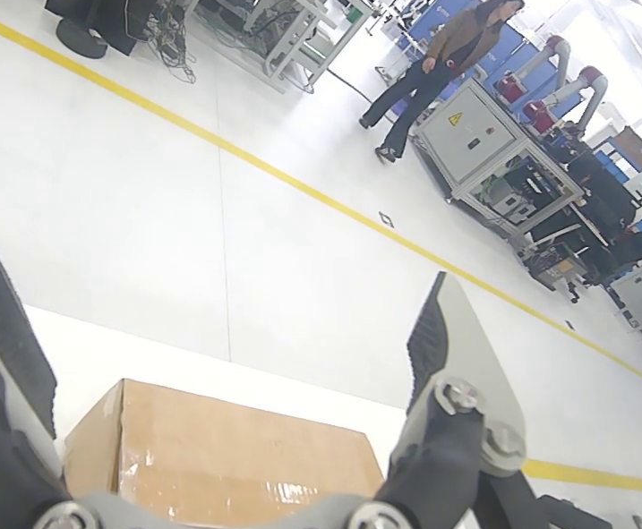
In the comparison between the box located at x=218, y=455 and pixel x=263, y=325, the closer to the camera is the box located at x=218, y=455.
A straight line from pixel x=614, y=385 to pixel x=336, y=210 would be three hundred seventy-six centimetres long.
Of pixel x=336, y=210 and pixel x=610, y=319, the camera is farther from pixel x=610, y=319.
Seen from the camera, of pixel x=601, y=510 and pixel x=614, y=385 the further one is pixel x=614, y=385.
Looking through the camera, pixel x=161, y=73 is about two hundred thirty-one centimetres away.
The distance between the lens and pixel x=295, y=209 is two hundred forty-three centimetres.
The Euclidean distance from pixel x=610, y=319 to the box located at x=218, y=455 measures seven hundred sixty-eight centimetres.
